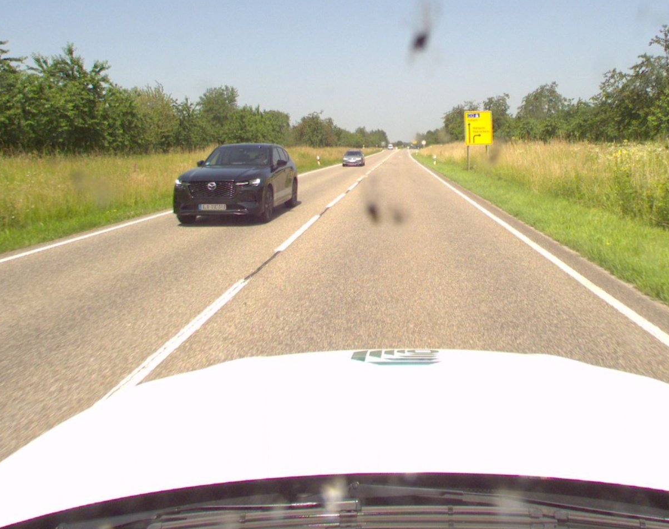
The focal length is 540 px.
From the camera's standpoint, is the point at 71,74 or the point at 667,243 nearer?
the point at 667,243

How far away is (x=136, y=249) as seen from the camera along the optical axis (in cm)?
901

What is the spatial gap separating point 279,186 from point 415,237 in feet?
14.9

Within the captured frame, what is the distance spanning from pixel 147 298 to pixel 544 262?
4.83 metres

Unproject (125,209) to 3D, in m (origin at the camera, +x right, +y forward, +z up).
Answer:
(-5.44, 14.82, 1.50)

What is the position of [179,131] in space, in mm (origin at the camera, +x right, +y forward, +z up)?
(-16775, 59037, 14364)

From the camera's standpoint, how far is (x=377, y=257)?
771 cm

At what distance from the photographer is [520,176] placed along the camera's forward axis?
19493mm

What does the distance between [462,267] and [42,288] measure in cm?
495

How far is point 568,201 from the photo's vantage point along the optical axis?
13390 mm

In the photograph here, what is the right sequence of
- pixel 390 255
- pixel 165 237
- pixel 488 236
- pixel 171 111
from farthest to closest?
1. pixel 171 111
2. pixel 165 237
3. pixel 488 236
4. pixel 390 255

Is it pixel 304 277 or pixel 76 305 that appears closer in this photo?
pixel 76 305

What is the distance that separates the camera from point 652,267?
5.93m

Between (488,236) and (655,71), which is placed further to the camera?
(655,71)

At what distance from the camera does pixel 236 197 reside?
38.7ft

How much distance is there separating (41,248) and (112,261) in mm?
1888

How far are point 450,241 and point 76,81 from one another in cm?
3146

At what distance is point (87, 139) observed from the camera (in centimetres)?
3608

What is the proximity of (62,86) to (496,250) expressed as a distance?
103 ft

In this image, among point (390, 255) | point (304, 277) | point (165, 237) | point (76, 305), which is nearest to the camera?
point (76, 305)

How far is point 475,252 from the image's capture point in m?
7.84

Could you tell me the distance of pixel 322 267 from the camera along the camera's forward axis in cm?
724

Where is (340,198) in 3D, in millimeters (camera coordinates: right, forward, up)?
(215, 16547, 2004)
